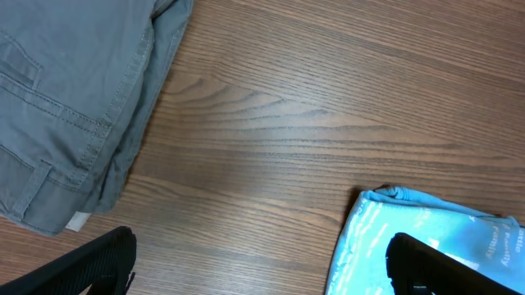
Lateral offset, tool tip to the fabric located at (88, 50)?
Answer:
13.0 centimeters to the left
wrist cam: the fabric located at (88, 50) above or below the jaws' center line, how far
Answer:
5.1 centimeters up
How far does the arm still need to advance before the fingertips are even with the fabric located at (88, 50)?
Answer:
13.8 centimeters
